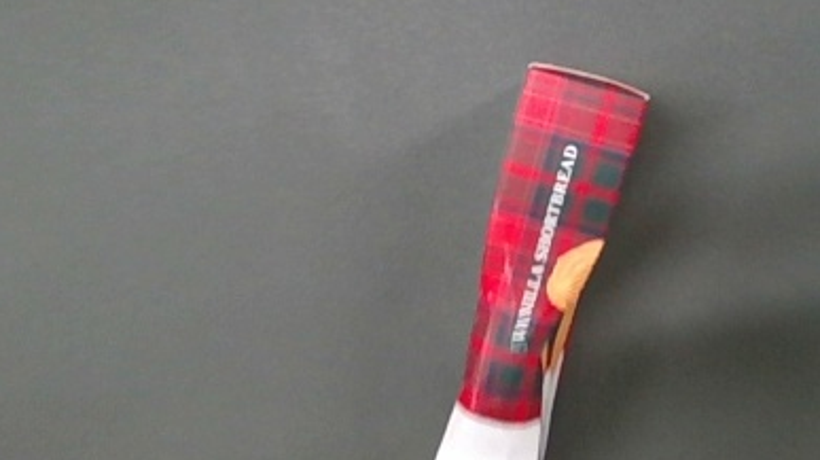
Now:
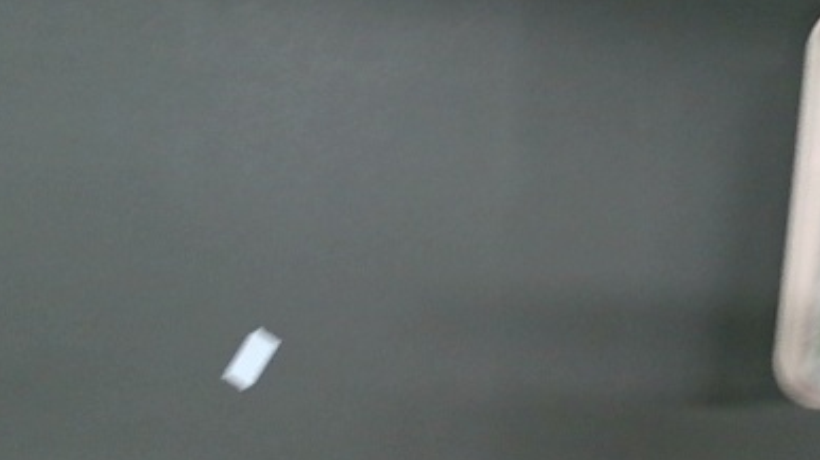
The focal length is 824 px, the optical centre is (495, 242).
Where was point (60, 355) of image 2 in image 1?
[266, 396]
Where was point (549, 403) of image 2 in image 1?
out of view
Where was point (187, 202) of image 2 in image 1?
[361, 143]
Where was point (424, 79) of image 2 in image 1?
out of view
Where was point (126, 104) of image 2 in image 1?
[240, 37]
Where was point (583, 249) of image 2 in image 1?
out of view
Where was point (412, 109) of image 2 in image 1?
out of view
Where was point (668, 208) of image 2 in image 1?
out of view
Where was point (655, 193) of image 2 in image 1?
out of view
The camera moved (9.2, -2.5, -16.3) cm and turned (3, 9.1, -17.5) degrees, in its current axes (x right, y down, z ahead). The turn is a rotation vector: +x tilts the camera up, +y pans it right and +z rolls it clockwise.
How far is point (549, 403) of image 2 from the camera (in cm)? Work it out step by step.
Match in image 1: out of view, so can't triangulate
Estimated depth ≈ 54.6 cm
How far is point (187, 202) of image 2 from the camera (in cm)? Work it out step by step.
Match in image 1: (361, 143)
Lens distortion: small
Without the rotation = (361, 143) rotated by (-3, -9.1, 17.5) degrees = (256, 126)
Disparity in y = 126 - 202 = -76 px
Pixels from centre = 126 - 242 = -116 px
Depth = (focal length * move down - pixels from centre * move ahead) / disparity = (824 * (-2.5) - (-116) * (-16.3)) / (-76) = (-2060 - 1890.8) / (-76) = -3950.8 / (-76) = 52.0 cm
